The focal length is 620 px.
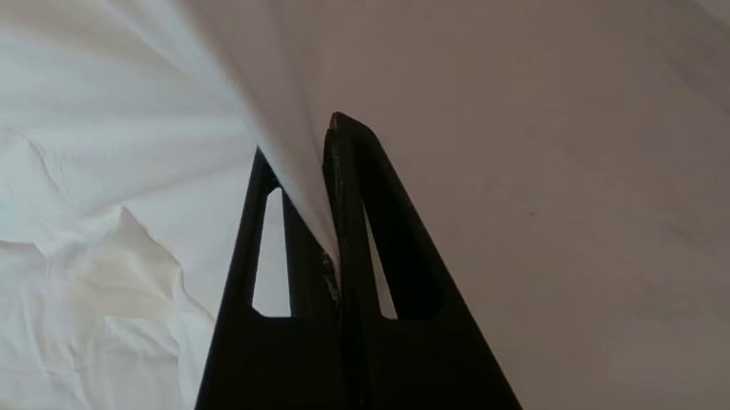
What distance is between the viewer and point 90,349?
23.20 inches

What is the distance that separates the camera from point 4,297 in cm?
61.5

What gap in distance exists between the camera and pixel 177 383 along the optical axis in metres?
0.565

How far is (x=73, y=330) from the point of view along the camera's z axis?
594mm

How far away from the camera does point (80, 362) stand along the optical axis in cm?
59.3
